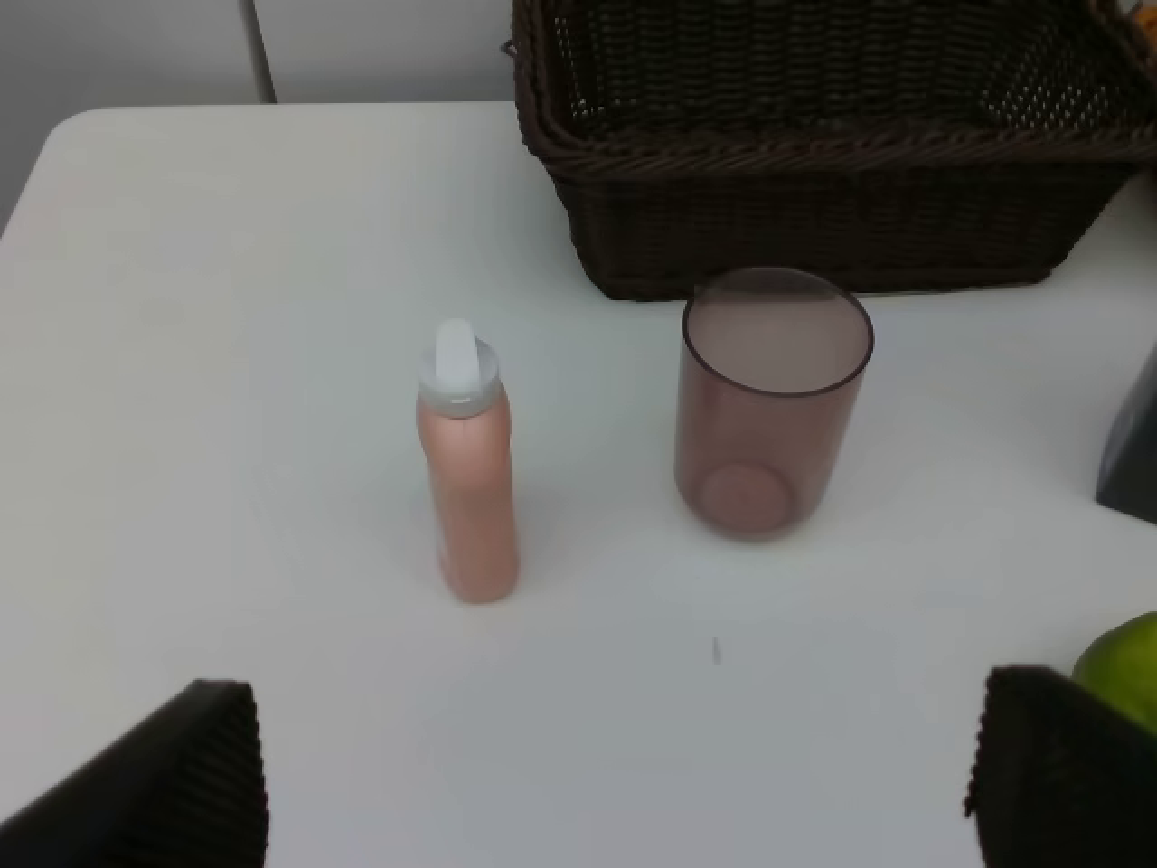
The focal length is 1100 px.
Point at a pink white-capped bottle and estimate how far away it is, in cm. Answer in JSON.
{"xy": [467, 474], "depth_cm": 38.2}
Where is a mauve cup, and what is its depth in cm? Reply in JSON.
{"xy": [769, 400], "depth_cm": 38.2}
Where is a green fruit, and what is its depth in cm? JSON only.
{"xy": [1125, 668], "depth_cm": 36.4}
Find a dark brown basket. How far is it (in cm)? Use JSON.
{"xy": [814, 217], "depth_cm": 50.3}
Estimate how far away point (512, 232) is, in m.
0.592
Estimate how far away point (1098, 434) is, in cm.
49.9
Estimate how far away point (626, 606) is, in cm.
44.0
